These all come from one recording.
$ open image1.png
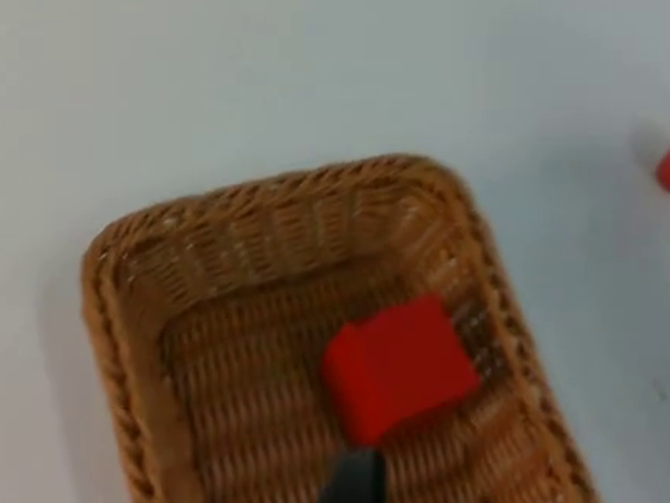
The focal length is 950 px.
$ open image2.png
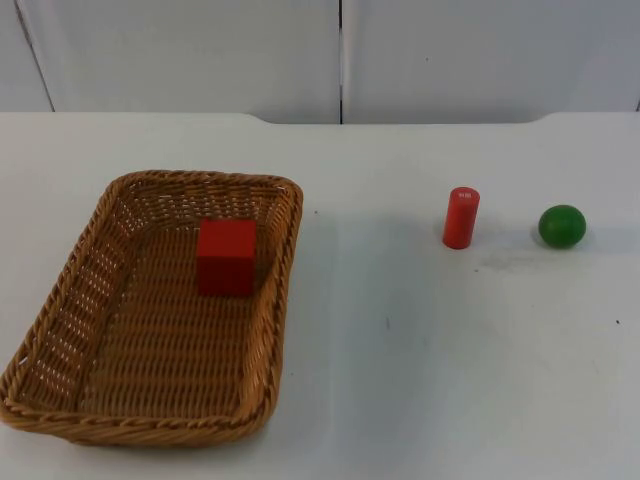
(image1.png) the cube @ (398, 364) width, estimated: 2.6 inches
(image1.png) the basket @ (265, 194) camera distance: 17.7 inches
